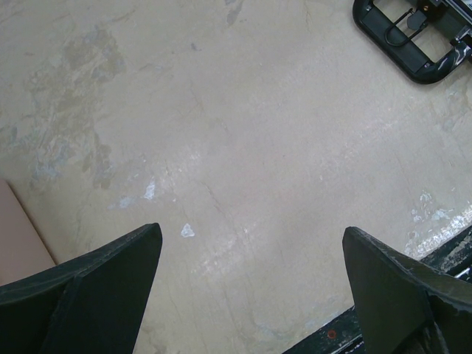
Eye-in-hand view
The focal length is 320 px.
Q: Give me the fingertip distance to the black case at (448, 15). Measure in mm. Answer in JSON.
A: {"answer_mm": 334}
